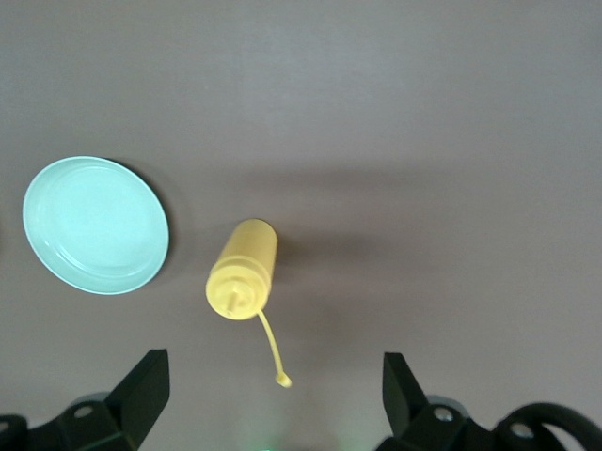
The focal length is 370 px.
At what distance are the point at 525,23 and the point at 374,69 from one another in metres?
0.182

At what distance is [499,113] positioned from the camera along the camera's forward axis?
46.0 centimetres

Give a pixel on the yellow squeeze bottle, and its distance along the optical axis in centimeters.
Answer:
[243,269], 35.5 centimeters

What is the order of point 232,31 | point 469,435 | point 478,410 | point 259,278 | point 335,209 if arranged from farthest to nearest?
1. point 478,410
2. point 335,209
3. point 232,31
4. point 259,278
5. point 469,435

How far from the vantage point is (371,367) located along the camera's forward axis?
58.5 centimetres

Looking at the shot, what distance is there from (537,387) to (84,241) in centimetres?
74.4

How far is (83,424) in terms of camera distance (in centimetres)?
10.0

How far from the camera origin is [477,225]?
1.662 feet

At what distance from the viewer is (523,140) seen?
1.539ft

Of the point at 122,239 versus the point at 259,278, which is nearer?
the point at 259,278

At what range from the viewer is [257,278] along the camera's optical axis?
1.182 ft

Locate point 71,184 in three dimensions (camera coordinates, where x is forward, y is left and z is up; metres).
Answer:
(0.494, 0.316, 0.058)

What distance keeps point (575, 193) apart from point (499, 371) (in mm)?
299

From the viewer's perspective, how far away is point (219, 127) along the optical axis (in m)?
0.474

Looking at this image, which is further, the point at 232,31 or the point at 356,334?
the point at 356,334

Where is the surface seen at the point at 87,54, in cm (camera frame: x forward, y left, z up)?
(45.1, 26.9, 21.7)

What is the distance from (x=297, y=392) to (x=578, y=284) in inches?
18.24

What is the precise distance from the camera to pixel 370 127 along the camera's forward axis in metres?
0.469
